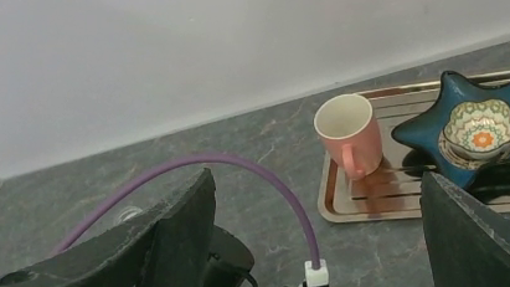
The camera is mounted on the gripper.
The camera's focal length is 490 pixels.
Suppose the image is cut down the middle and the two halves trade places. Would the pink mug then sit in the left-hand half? yes
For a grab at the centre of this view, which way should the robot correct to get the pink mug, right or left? right
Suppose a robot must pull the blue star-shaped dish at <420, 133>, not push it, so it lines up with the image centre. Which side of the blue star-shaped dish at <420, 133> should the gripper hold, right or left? left
